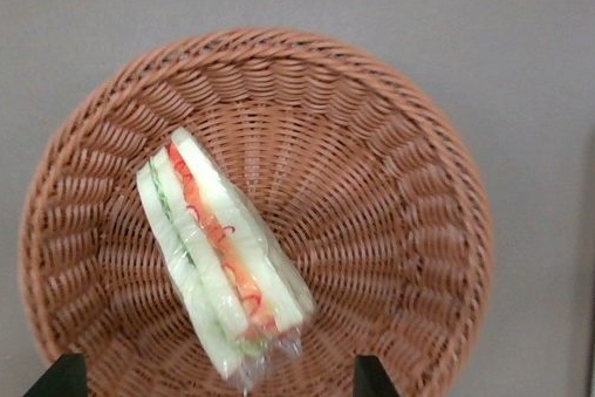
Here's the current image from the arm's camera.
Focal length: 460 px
- How far does the hand need to go straight ahead to be even with the sandwich seen at (218, 257)?
- about 6.9 cm
- How far must I translate sideways so my jaws align with the round reddish-brown wicker basket seen at (394, 164)?
- right 10.5 cm
- how much to nudge the hand left or right for the sandwich seen at (218, 257)
- left 0.7 cm
- The sandwich seen at (218, 257): how far above or below the gripper axis, as the wrist camera sees it?
- up 2.1 cm
